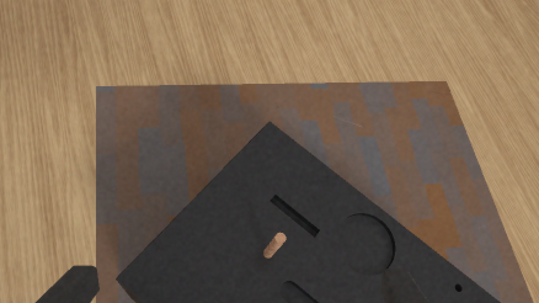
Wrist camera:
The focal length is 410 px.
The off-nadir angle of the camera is 29°.
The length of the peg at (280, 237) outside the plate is 1 inch.
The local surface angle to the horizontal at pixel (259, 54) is 0°.
